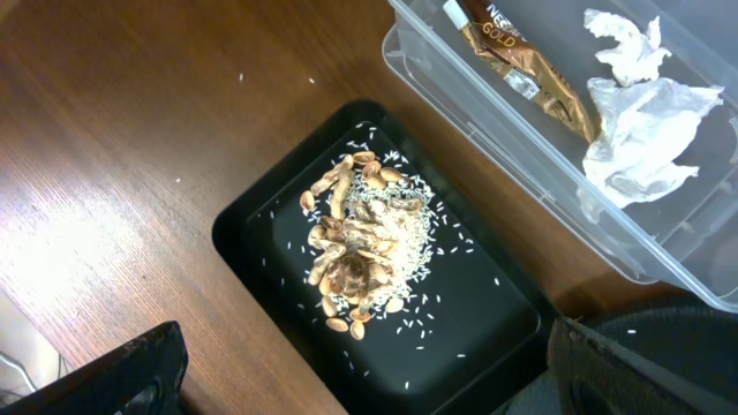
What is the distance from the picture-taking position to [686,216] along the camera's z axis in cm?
33.0

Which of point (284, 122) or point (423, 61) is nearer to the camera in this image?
point (423, 61)

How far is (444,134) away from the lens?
0.350 meters

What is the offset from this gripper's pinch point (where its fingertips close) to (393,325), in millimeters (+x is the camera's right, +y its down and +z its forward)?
(22, 75, 253)

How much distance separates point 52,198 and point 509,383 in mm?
476

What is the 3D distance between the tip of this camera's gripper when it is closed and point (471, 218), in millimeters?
263

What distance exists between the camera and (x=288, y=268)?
35.7cm

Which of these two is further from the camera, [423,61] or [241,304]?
[241,304]

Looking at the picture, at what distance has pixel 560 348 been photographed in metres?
0.090

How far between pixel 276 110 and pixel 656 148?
0.328 meters

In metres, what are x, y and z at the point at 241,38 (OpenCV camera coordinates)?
(-0.126, -0.167, 0.364)

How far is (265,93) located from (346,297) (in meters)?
0.210

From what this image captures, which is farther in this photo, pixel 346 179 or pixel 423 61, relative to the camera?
pixel 346 179

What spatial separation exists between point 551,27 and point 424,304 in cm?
28.6

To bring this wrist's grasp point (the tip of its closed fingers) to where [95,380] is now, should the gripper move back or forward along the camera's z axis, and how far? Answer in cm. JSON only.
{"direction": "back", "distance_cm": 3.0}

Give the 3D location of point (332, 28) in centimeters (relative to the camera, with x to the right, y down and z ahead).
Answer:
(-3.7, -17.4, 35.8)

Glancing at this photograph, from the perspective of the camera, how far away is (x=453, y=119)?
0.349 m

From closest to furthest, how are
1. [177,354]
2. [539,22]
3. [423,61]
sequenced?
[177,354], [423,61], [539,22]

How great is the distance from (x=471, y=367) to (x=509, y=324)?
0.172 ft

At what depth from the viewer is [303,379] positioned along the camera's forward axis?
353 mm

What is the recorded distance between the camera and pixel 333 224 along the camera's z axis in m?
0.351

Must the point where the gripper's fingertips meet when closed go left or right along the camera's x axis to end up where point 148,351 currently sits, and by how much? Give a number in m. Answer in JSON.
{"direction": "left", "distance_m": 0.047}

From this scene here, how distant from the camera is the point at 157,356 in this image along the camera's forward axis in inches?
3.27

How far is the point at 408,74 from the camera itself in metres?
0.352

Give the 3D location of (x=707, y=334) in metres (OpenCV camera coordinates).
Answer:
(0.294, 0.110, 0.324)

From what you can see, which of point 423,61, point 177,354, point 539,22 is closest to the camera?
point 177,354

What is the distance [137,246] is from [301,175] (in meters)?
0.178
